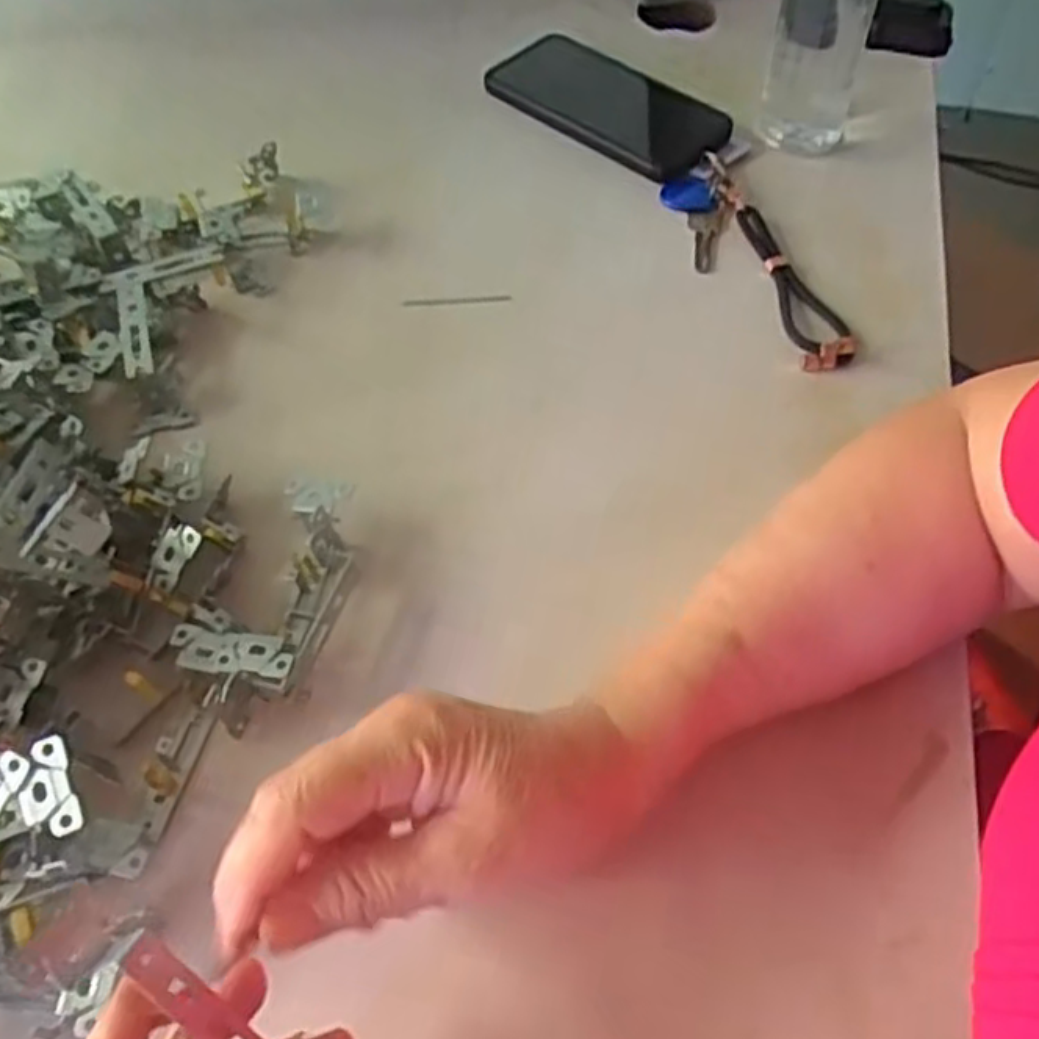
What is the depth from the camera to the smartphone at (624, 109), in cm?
63.7
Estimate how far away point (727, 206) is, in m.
0.559
